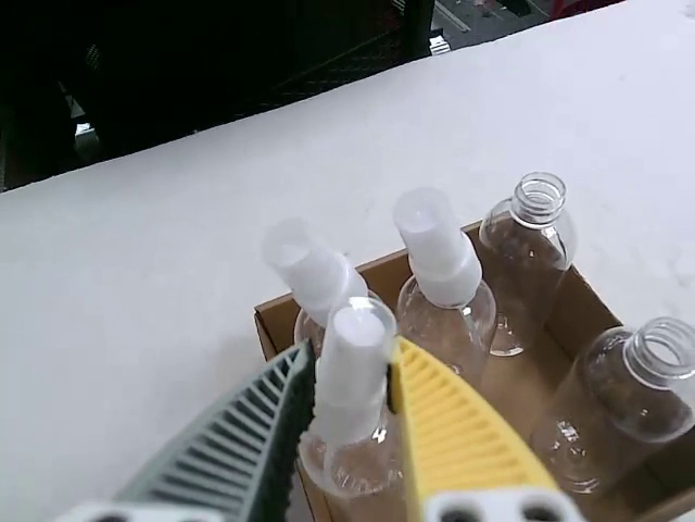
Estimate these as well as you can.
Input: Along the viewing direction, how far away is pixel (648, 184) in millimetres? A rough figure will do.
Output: Roughly 345 millimetres.
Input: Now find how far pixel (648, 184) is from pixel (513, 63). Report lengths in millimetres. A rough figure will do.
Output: It comes to 172 millimetres.
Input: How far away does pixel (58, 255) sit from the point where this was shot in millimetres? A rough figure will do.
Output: Looks like 358 millimetres.
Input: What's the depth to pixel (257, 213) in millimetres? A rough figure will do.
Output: Pixel (257, 213) sits about 365 millimetres away.
